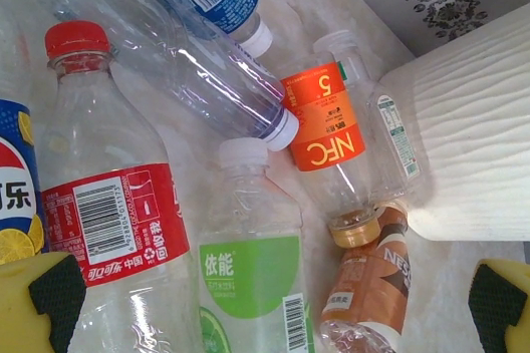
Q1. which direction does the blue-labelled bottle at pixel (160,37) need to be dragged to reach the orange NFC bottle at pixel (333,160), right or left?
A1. Right

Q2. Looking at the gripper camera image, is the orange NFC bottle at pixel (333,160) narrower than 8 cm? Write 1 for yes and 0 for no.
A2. 1

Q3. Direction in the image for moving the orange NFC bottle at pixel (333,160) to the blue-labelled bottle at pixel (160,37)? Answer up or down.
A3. Up

